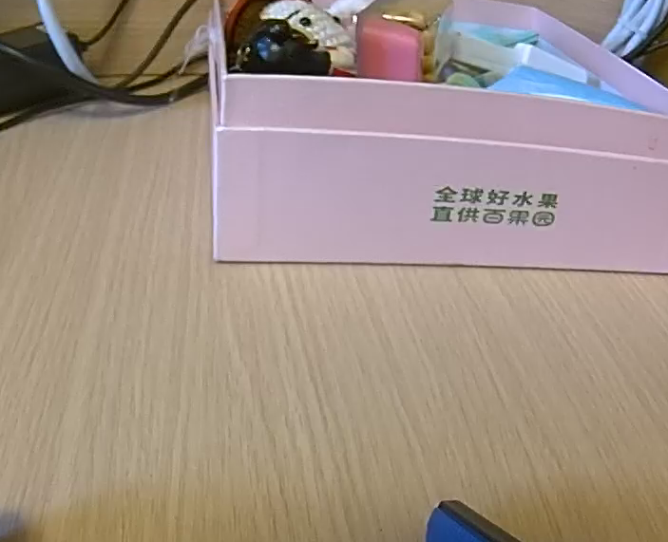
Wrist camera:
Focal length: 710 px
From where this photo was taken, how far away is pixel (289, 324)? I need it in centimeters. ~22.4 cm
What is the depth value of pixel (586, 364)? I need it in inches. ~8.8 in
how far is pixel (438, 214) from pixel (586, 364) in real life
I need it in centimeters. ~7.3 cm
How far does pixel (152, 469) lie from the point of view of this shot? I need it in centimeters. ~16.8 cm
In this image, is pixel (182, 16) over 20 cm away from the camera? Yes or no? Yes
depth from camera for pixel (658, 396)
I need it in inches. ~8.5 in
